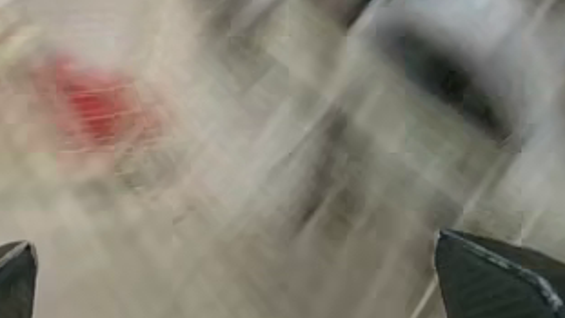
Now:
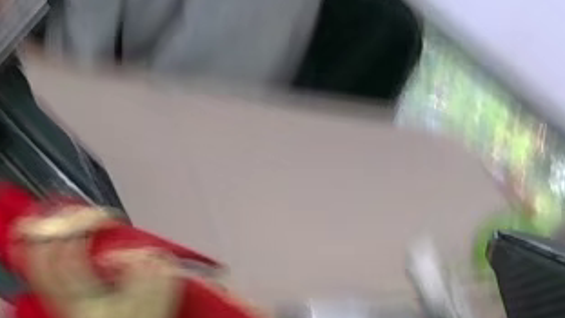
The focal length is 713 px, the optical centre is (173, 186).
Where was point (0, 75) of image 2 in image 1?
moved
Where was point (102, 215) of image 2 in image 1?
moved
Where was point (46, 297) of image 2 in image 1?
moved
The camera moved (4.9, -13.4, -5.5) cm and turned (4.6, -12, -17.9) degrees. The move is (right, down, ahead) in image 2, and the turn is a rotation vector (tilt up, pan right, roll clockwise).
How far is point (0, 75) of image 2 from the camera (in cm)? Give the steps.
In image 1: it moved, so can't triangulate
Depth by eye ~ 20.3 cm
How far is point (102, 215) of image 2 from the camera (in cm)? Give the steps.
In image 1: it moved, so can't triangulate
Depth by eye ~ 14.9 cm
